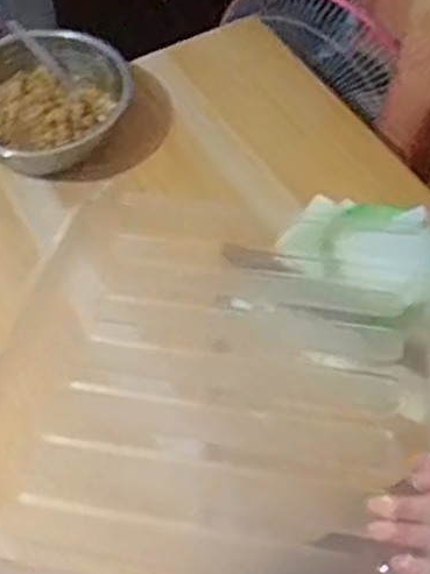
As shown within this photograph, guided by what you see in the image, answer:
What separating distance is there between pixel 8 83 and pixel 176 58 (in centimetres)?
24.6

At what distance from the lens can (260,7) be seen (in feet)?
4.275

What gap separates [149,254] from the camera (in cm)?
73.5

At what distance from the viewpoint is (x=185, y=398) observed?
61.2 centimetres

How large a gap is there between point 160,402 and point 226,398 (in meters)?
0.051

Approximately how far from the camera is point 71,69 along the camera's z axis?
106.0cm

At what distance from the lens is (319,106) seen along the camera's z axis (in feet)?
3.575

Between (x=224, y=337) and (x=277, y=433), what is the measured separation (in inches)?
3.91

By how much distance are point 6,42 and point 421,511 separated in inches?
32.06

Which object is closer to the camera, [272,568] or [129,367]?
[272,568]

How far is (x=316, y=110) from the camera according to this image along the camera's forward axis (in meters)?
1.089

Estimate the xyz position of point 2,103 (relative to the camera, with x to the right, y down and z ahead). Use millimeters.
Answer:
(-287, -249, 1040)

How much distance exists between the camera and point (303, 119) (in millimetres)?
1094

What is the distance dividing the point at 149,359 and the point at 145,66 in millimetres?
615

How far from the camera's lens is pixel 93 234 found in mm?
731

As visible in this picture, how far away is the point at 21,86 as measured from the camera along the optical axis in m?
1.044

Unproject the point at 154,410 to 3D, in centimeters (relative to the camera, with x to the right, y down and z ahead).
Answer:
(-4.7, 9.4, 61.0)

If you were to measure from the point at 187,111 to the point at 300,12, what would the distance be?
0.977 feet

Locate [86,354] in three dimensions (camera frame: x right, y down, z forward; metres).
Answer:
(-0.107, 0.056, 0.660)
